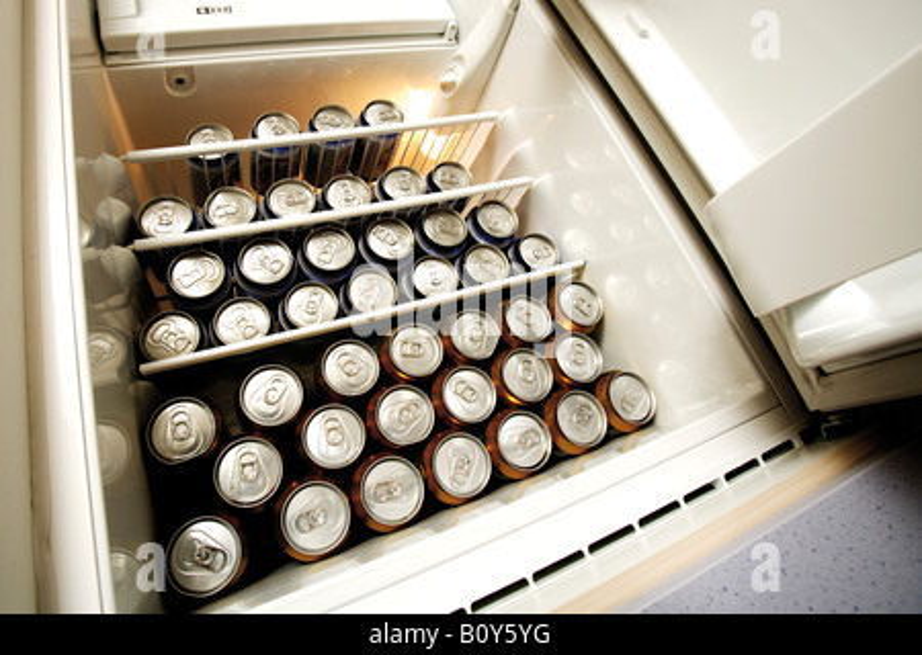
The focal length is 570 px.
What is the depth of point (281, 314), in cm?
48.1
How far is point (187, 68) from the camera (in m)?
0.549
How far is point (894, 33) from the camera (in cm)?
35.0
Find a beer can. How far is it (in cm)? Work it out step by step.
Location: (205, 557)
Edge pixels: (175, 588), (238, 527)
Size in the image = sqrt((238 - 175)^2 + (588 - 527)^2) = 88 px
Physical size ≈ 6.0 cm
Distance = focal length * physical size / size in the image = 570 * 6.0 / 88 = 38.9 cm
